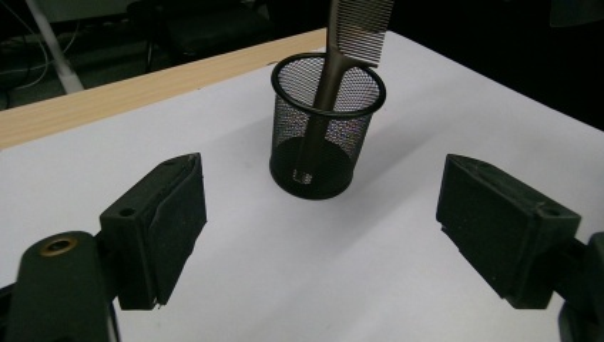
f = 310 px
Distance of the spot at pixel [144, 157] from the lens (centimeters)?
29.8 cm
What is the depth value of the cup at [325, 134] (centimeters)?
23.1 cm
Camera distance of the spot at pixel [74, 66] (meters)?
1.503 m
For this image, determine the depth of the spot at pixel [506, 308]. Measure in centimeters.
23.5 cm
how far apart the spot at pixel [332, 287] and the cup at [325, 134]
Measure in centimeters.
11.4 cm
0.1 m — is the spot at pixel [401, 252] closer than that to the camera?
no
